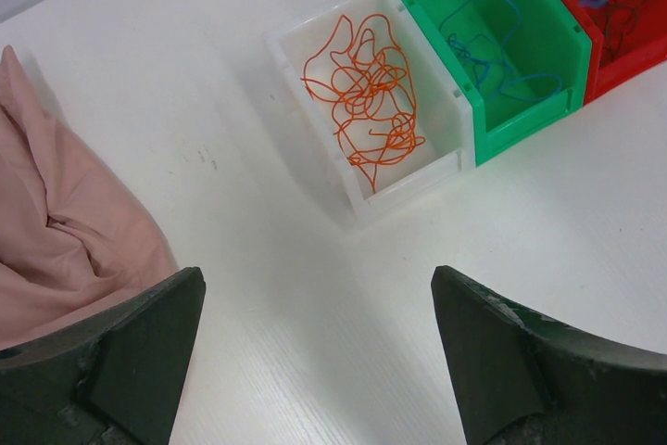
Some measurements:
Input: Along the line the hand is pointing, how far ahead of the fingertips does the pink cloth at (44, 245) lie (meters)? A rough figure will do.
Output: 0.13
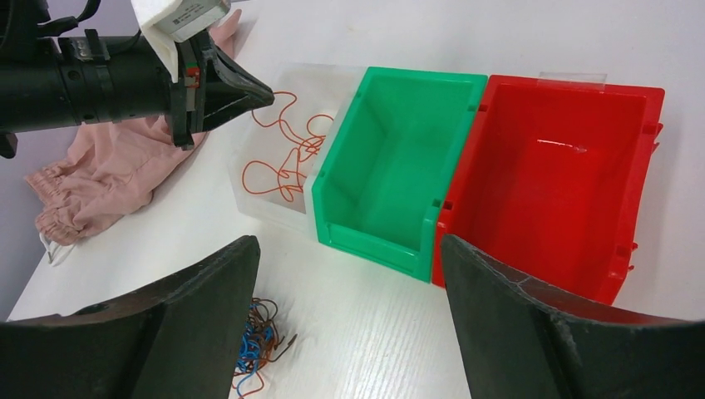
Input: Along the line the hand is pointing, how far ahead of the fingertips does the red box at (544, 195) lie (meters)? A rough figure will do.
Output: 0.13
